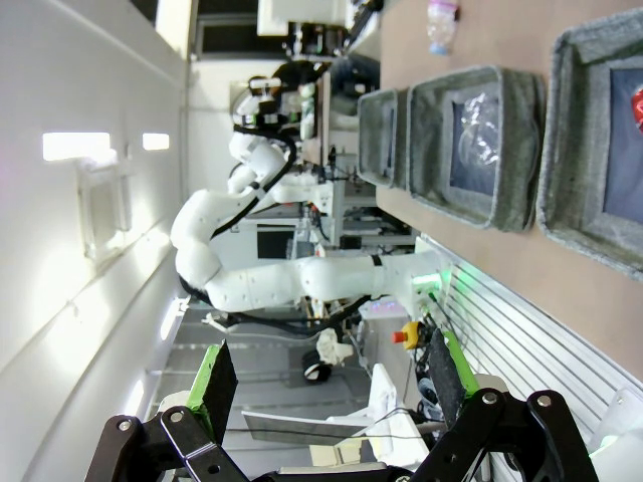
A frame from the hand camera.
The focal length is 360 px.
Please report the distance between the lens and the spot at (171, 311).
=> 449.0 cm.
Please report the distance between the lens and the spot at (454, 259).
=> 92.4 cm.
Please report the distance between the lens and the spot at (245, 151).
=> 103.6 cm.
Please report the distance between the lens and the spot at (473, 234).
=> 60.0 cm.
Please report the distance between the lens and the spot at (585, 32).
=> 23.9 cm.
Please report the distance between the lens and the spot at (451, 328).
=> 92.1 cm.
